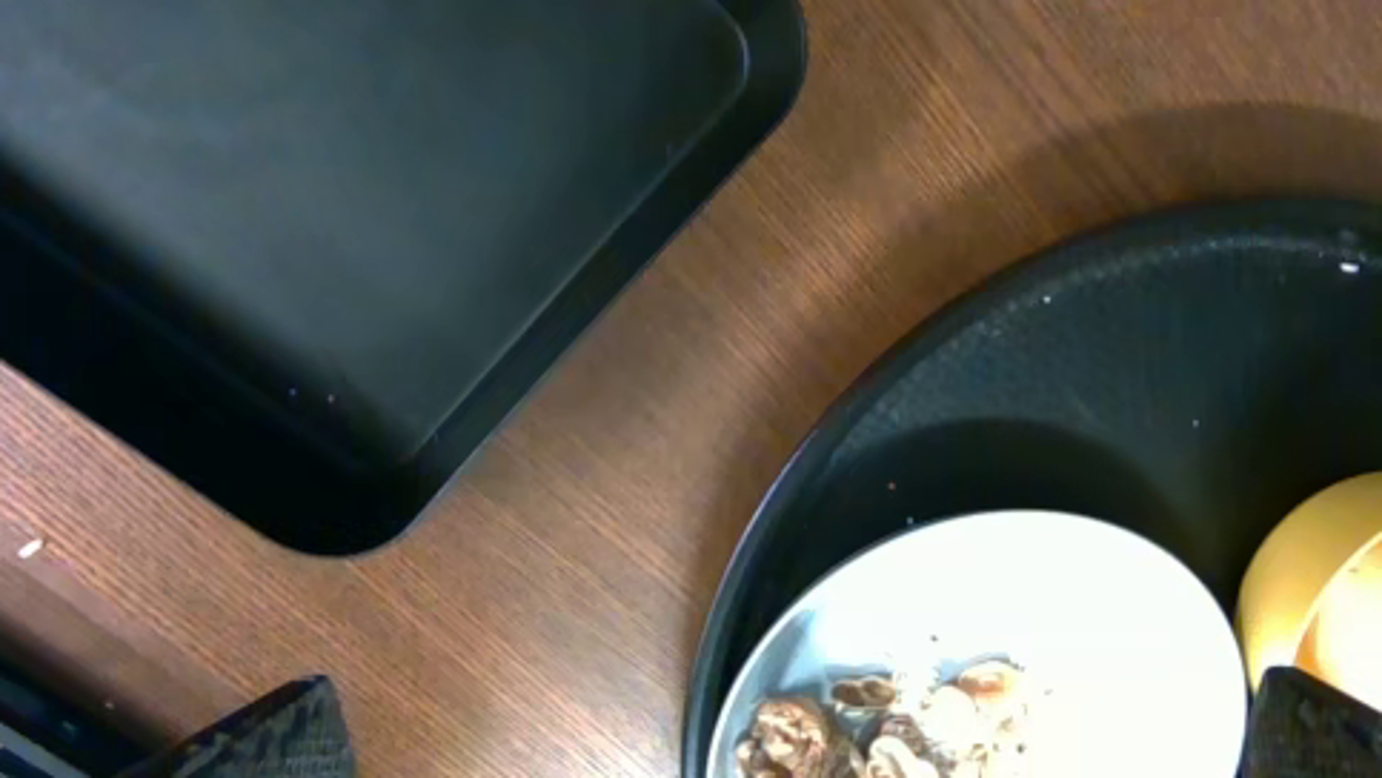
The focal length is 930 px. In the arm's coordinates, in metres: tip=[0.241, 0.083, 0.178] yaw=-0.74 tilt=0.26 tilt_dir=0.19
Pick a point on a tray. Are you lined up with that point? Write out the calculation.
Tray: at (1240, 353)
Going straight down, the gripper lands at: (704, 351)
Gap right in the image ≈ 0.174 m
Gap up in the image ≈ -0.004 m
Image right, in the arm's axes = (cos(yaw), sin(yaw)) = (cos(-0.74), sin(-0.74)) = (0.738, -0.674)
Image up, in the arm's axes = (-sin(yaw), cos(yaw)) = (0.674, 0.738)
Move = gap right × image right + gap up × image up = 0.174 × (0.738, -0.674) + (-0.004) × (0.674, 0.738) = (0.126, -0.120) m
Goal = tip + move = (0.241, 0.083) + (0.126, -0.120) = (0.367, -0.037) m
Distance to move = √(0.126² + (-0.120)²) = 0.174 m
Lined up (within 0.02 m)? 0.174 ≥ 0.02, so no
